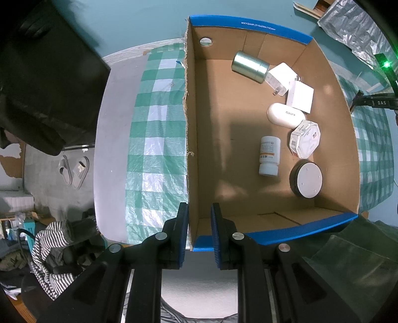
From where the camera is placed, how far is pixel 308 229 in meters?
0.119

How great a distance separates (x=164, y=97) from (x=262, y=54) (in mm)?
213

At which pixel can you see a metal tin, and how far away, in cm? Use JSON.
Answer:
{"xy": [250, 65], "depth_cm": 20.9}

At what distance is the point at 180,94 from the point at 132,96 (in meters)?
0.096

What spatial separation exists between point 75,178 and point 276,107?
1.384 metres

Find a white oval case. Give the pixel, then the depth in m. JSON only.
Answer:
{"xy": [286, 116], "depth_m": 0.208}

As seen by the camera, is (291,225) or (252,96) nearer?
(291,225)

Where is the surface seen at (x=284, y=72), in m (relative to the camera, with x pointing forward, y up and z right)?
(0.212, 0.179, 0.164)

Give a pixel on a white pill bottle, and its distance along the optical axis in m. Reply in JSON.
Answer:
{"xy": [269, 156], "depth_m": 0.200}

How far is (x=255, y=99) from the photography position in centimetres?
23.9

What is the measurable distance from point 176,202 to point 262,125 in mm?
191

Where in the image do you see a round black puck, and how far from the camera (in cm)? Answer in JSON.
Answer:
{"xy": [306, 180], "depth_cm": 19.6}

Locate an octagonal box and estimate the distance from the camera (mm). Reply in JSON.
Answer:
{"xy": [305, 139], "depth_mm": 195}

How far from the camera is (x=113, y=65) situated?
10.40 inches

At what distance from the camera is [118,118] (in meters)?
0.250

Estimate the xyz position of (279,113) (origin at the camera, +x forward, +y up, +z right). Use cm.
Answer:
(21.0, 8.6, 13.1)

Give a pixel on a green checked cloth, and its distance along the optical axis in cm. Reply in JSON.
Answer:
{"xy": [154, 139], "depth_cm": 24.3}

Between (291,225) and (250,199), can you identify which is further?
(250,199)

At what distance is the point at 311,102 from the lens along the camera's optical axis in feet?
0.661

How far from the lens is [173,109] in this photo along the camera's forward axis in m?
0.246

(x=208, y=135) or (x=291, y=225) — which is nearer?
(x=291, y=225)

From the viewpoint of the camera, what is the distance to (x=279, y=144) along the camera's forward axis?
0.203 meters

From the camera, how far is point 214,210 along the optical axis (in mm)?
109
